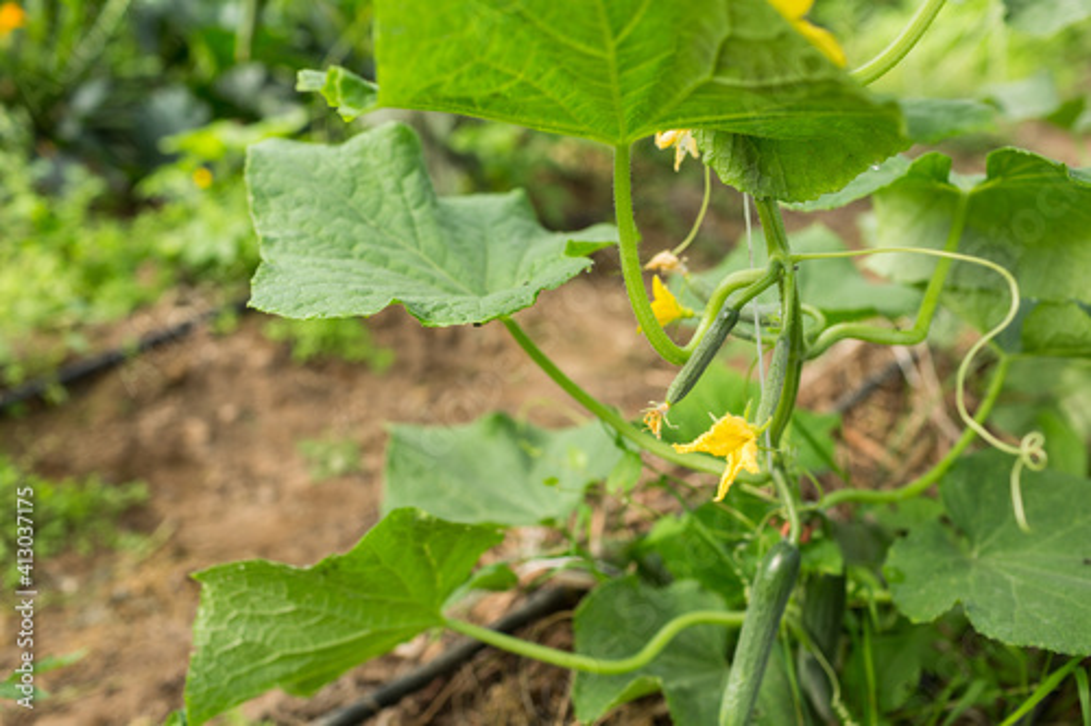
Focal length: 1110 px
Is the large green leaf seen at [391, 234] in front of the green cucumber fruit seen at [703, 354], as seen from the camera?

Nope

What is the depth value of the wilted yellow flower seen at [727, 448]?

Maybe 16.7 in.

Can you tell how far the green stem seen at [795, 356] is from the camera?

It's about 18.2 in away.

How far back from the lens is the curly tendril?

Roughly 18.7 in.

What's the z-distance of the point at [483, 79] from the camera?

It's roughly 15.7 in from the lens.

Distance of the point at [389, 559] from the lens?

About 21.2 in.

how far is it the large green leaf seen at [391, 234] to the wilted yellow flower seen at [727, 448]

Roughly 8.7 in.

